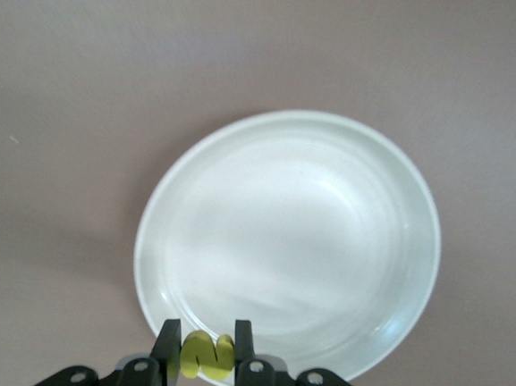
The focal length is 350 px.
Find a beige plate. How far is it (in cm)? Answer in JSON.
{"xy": [301, 232], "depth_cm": 23.9}
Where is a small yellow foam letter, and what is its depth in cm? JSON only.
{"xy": [207, 355], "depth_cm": 14.6}
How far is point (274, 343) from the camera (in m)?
0.26
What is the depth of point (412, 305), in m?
0.24
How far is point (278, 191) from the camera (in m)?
0.23
